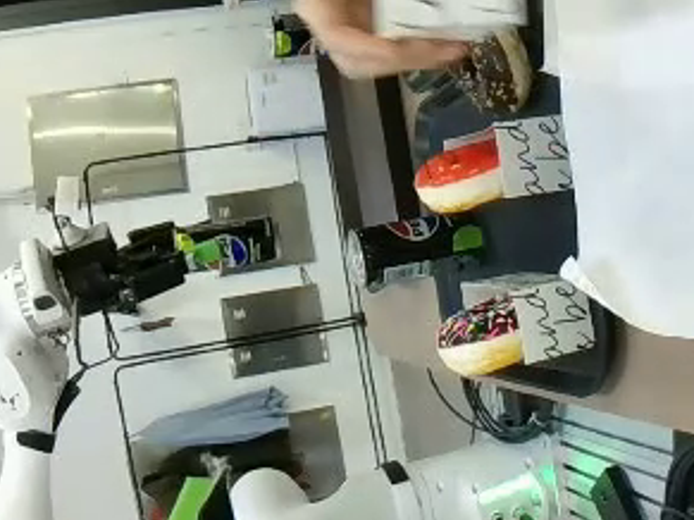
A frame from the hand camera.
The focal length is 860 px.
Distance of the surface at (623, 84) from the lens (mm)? 439 mm
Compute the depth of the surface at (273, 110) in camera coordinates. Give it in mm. 3280 mm
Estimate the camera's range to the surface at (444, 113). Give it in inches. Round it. 31 in
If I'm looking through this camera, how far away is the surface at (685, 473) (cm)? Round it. 71 cm
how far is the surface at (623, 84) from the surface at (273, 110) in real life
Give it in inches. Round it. 115 in
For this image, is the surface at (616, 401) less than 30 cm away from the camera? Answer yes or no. no
